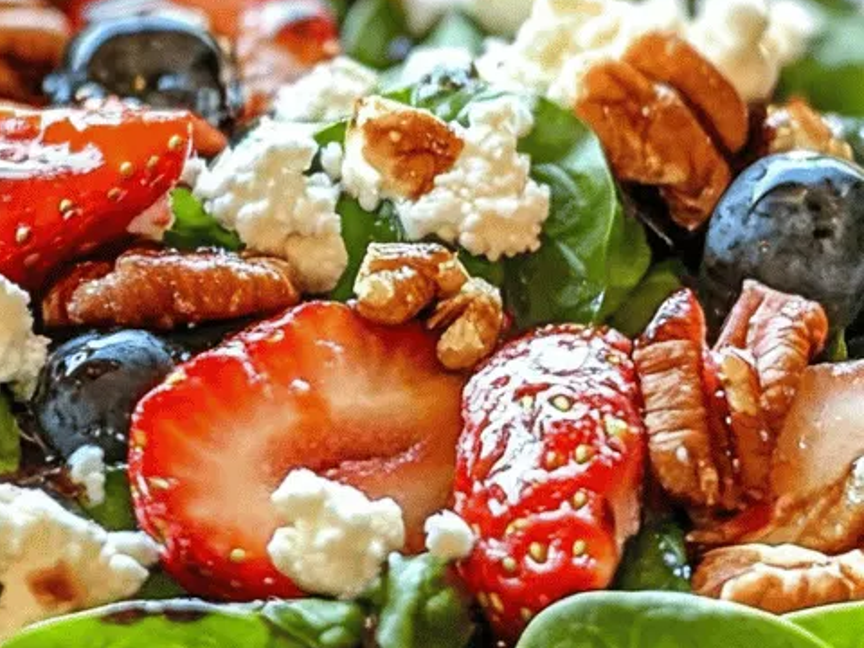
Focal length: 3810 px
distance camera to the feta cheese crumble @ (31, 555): 30.7 centimeters
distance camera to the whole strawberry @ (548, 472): 30.6 centimeters
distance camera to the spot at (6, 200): 32.7 centimeters
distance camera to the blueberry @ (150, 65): 34.6 centimeters
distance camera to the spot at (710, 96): 33.8 centimeters
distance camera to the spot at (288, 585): 30.7 centimeters
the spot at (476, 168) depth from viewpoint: 32.6 centimeters
